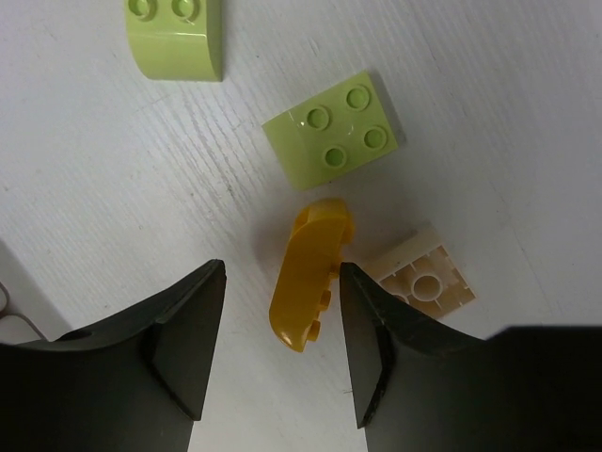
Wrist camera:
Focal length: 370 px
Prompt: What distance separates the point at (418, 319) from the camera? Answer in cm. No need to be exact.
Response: Close to 9cm.

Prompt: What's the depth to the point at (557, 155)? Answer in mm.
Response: Looks like 154mm.

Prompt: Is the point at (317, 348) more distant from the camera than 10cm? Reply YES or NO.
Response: YES

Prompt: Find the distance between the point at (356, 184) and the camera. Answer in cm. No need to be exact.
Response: The point at (356, 184) sits about 17cm away.

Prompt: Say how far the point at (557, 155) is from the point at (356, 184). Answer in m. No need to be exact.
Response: Straight line: 0.08m.

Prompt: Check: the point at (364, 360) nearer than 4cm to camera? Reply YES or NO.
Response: NO

